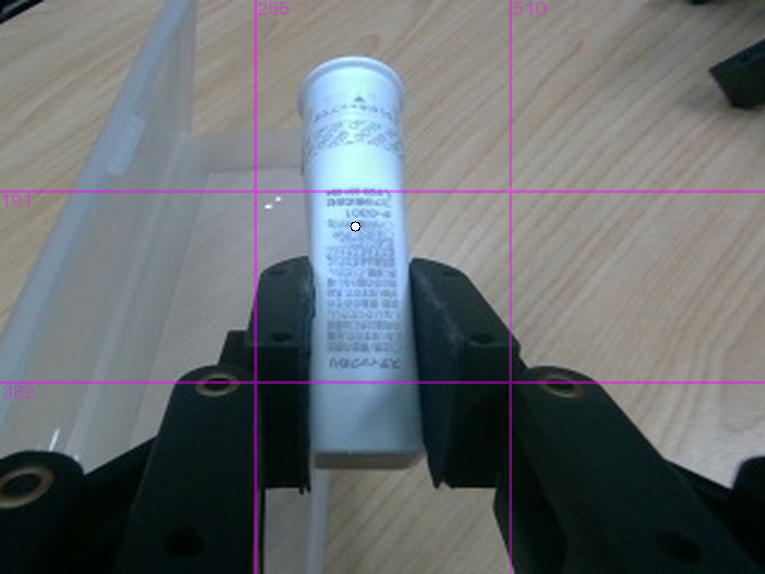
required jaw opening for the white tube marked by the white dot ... 2 centimeters
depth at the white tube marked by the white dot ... 11 centimeters
